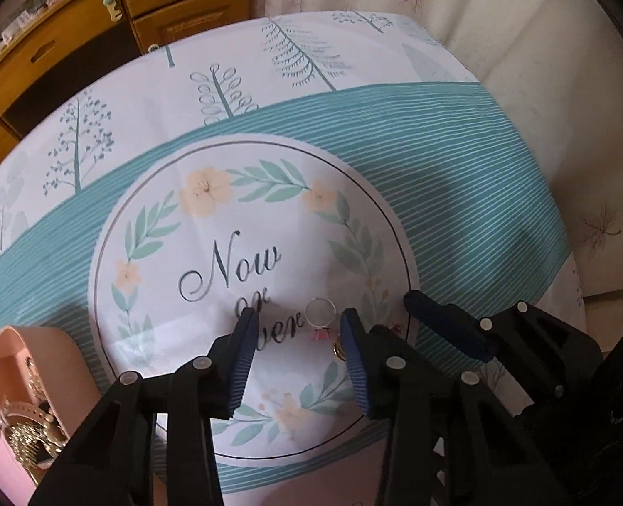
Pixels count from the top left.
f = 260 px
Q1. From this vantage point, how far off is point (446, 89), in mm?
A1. 204 mm

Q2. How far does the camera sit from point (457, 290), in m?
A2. 0.151 m

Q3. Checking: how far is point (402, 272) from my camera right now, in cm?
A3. 14.5 cm

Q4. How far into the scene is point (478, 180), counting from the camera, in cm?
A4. 17.8 cm

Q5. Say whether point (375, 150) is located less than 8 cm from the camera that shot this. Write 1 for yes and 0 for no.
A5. 0

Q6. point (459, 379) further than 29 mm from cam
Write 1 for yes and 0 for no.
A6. 1

